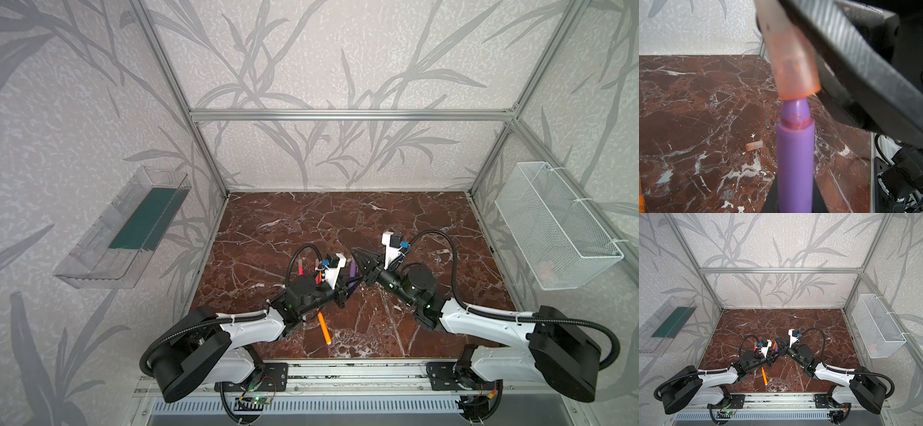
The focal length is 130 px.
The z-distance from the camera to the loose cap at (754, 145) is 299 mm.
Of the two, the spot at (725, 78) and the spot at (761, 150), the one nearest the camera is the spot at (761, 150).
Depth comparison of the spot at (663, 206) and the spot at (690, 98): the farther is the spot at (690, 98).
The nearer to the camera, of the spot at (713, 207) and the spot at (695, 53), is the spot at (713, 207).
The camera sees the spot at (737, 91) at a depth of 446 mm.
